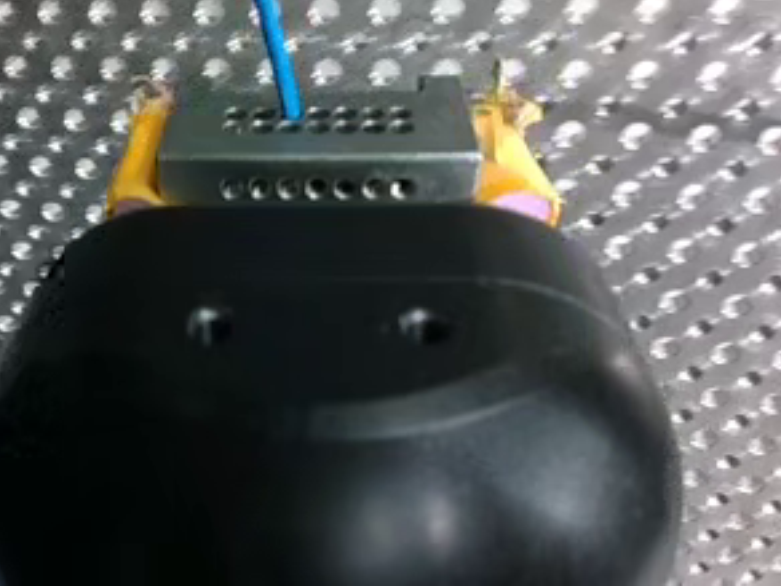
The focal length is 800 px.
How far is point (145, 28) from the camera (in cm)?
28.5
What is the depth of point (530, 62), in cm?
25.7
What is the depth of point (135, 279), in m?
0.085
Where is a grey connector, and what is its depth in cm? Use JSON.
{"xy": [381, 145], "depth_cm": 11.8}
